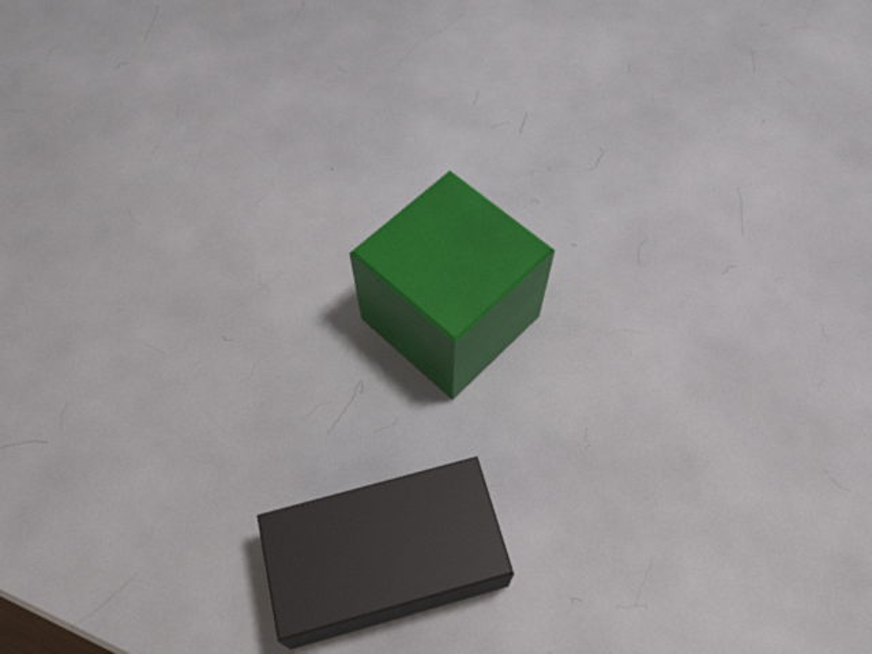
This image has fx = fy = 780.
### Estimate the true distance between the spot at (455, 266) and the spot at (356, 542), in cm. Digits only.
10

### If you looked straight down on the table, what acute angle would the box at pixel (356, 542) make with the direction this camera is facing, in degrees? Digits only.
75

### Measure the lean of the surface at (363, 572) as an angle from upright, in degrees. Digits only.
90

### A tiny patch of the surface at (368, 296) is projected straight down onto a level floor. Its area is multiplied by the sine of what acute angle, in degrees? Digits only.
0

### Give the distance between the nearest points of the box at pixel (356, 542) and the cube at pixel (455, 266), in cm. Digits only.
3

